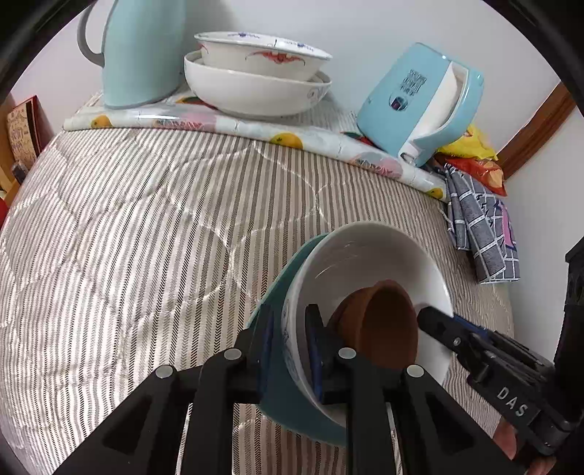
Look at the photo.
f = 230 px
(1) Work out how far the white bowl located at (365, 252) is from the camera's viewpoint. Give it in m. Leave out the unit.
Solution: 0.134
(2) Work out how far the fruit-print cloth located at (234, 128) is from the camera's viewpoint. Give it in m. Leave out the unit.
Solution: 0.218
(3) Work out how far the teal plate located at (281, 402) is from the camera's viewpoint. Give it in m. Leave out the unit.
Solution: 0.106
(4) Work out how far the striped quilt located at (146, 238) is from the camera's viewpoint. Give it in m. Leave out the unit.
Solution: 0.160
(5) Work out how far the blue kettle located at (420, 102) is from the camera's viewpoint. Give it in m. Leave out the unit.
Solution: 0.216
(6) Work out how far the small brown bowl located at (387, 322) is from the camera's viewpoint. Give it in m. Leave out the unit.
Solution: 0.128
